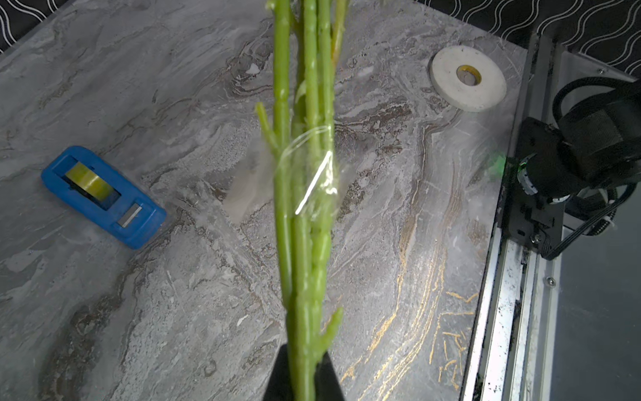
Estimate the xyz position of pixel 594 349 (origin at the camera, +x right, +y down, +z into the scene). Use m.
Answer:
(0.315, 0.161, 0.346)

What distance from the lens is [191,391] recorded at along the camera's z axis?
0.913 ft

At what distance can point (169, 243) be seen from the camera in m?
0.318

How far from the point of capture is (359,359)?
31.0 cm

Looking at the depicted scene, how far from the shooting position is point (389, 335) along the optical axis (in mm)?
322

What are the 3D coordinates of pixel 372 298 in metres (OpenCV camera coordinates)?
(0.058, 0.105, 0.332)

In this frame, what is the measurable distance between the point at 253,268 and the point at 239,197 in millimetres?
83

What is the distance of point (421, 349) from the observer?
1.058 ft

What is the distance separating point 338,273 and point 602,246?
0.357m

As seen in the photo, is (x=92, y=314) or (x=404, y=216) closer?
(x=92, y=314)

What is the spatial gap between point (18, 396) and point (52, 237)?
142 mm

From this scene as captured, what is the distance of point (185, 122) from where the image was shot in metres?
0.368

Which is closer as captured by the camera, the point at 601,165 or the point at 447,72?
the point at 601,165

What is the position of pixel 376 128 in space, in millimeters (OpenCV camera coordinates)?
(79, -98, 410)

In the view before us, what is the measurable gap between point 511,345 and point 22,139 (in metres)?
0.631

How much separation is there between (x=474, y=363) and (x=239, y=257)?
286 mm

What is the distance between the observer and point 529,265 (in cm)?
37.4

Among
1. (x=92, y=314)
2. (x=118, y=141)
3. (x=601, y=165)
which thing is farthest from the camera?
(x=118, y=141)

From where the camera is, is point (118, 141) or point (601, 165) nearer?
point (601, 165)

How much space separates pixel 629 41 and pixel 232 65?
66.3cm

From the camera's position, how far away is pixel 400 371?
0.312m

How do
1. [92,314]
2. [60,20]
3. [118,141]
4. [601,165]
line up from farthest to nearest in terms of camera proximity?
[60,20]
[118,141]
[601,165]
[92,314]

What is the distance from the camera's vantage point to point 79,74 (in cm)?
36.8
